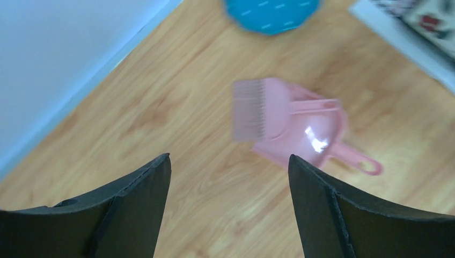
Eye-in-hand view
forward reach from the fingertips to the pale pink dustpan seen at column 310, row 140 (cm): 17.5
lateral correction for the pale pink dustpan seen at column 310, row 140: right
